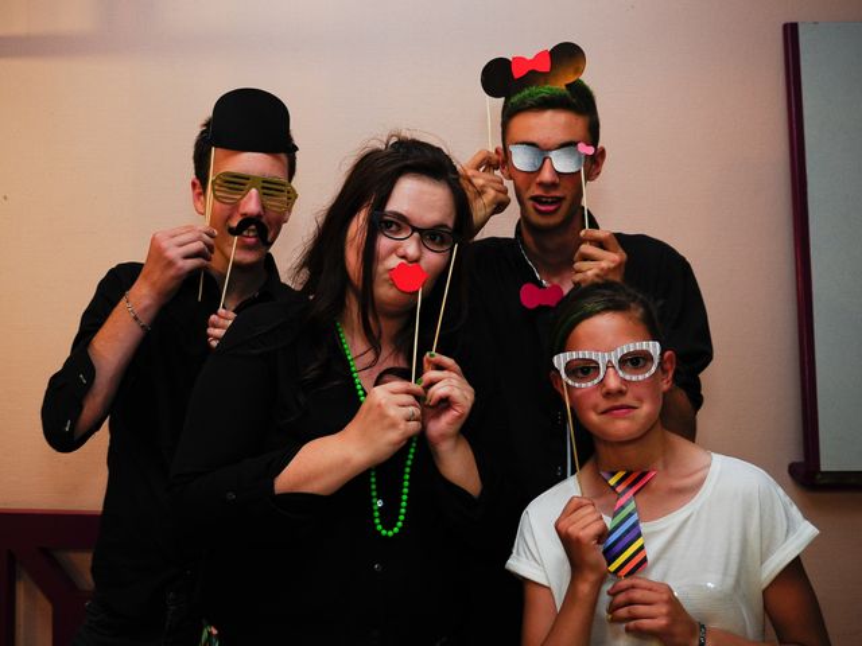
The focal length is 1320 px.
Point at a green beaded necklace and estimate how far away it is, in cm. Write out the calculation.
Pixel: (373, 473)
Opposite edges: (336, 322), (398, 532)
Size in the image = √((398 - 336)² + (532 - 322)²) = 219 px
Physical size ≈ 28.5 cm
Distance from the camera = focal length × physical size / size in the image = 1320 × 28.5 / 219 = 171.8 cm
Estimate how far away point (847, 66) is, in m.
2.706
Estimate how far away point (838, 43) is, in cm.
271.0
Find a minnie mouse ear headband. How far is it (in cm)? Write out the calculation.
Pixel: (534, 70)
Opposite edges: (482, 82), (586, 58)
Size in the image = √((586 - 482)² + (82 - 58)²) = 107 px
Physical size ≈ 18.1 cm
Distance from the camera = focal length × physical size / size in the image = 1320 × 18.1 / 107 = 223.3 cm
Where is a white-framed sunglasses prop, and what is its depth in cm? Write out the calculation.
Pixel: (598, 362)
Opposite edges: (558, 370), (660, 357)
Size in the image = √((660 - 558)² + (370 - 357)²) = 103 px
Physical size ≈ 14.4 cm
Distance from the camera = focal length × physical size / size in the image = 1320 × 14.4 / 103 = 184.5 cm
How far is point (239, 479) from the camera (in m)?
1.649
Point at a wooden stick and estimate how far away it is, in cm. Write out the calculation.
Pixel: (208, 209)
Opposite edges: (200, 302), (213, 147)
Size in the image = √((213 - 200)² + (302 - 147)²) = 156 px
Physical size ≈ 25.0 cm
Distance from the camera = focal length × physical size / size in the image = 1320 × 25.0 / 156 = 211.5 cm
